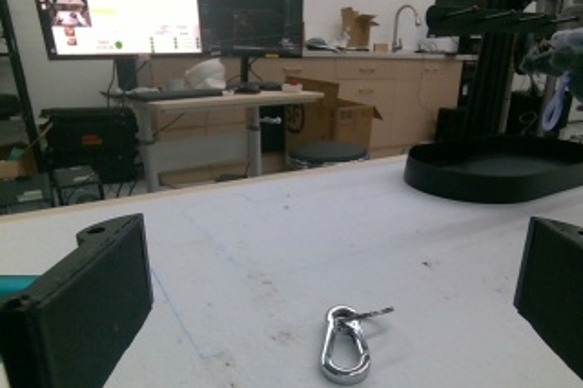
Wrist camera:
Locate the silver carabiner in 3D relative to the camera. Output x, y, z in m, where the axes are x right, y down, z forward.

(0.027, 0.059, 0.217)

